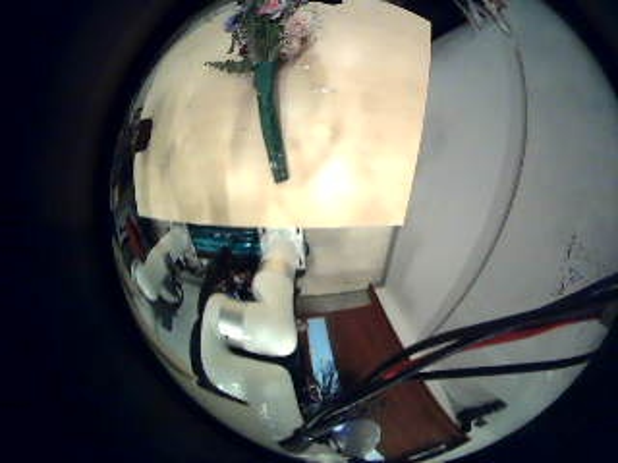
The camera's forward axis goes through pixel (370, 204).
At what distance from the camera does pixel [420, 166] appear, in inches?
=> Roughly 40.4 inches.
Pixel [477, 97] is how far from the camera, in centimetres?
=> 54.8 centimetres.
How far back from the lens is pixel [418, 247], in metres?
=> The camera is 1.058 metres from pixel [418, 247].
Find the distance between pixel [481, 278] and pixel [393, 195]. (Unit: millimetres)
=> They're about 650 millimetres apart.
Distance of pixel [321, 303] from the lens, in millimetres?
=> Roughly 1307 millimetres.
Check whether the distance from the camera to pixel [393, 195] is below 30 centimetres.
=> No.
